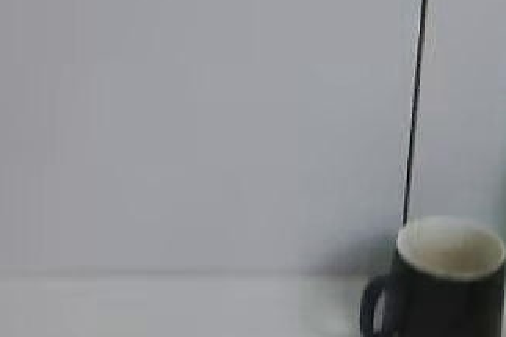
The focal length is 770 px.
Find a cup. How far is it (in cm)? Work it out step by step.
Pixel: (439, 295)
Edges: (365, 289), (503, 301)
Size in the image = √((503 − 365)² + (301 − 289)²) = 139 px
Real size ≈ 10.3 cm
Depth = focal length × real size / size in the image = 770 × 10.3 / 139 = 57.1 cm
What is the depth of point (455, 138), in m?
0.635
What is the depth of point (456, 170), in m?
0.649
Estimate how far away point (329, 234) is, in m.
0.669
